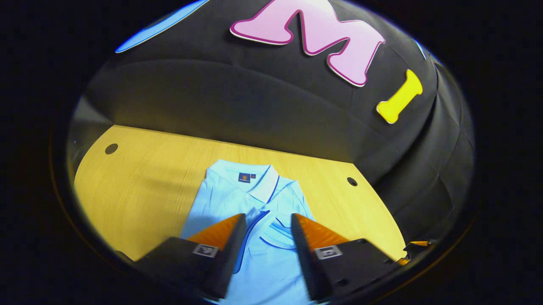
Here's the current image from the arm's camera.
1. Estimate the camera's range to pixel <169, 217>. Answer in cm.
15.4
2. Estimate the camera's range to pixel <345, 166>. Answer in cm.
49.8
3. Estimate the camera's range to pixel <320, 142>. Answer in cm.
41.2
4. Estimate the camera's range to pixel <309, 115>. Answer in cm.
31.9
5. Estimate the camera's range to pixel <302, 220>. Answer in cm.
13.3
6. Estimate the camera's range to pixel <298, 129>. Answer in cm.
35.7
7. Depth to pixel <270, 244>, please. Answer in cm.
18.8
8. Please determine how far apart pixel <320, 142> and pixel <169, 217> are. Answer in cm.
44.1
